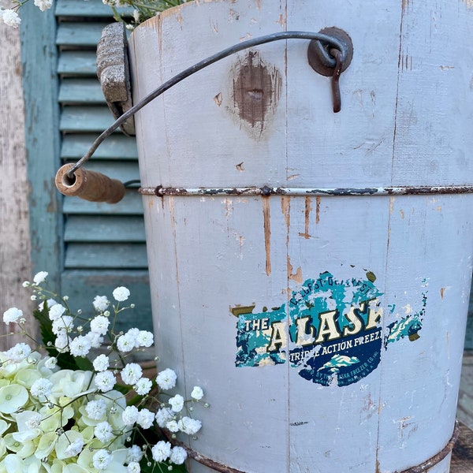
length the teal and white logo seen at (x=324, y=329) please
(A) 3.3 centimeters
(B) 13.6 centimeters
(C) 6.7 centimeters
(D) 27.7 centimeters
(B) 13.6 centimeters
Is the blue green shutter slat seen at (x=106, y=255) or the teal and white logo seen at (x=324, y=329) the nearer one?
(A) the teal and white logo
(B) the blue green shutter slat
(A) the teal and white logo
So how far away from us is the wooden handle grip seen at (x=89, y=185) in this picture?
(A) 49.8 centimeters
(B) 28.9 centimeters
(A) 49.8 centimeters
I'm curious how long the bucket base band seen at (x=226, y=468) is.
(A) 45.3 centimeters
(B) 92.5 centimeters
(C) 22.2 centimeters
(C) 22.2 centimeters
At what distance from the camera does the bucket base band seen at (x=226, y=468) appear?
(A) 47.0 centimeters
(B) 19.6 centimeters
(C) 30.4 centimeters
(A) 47.0 centimeters
